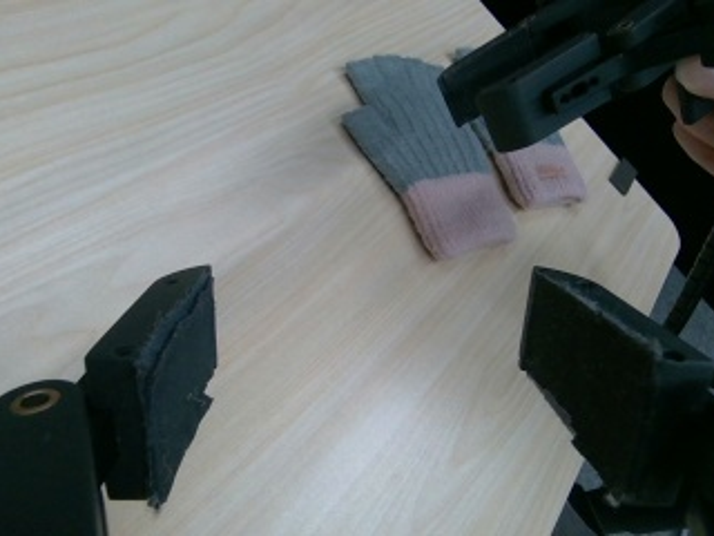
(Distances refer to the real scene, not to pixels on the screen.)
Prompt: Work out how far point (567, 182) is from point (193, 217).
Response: In the real scene, point (567, 182) and point (193, 217) are separated by 28.7 centimetres, point to point.

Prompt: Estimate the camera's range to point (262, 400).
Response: Point (262, 400) appears at a camera distance of 22.5 centimetres.

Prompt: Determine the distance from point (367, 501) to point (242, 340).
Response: Point (367, 501) and point (242, 340) sit about 9.7 centimetres from each other.

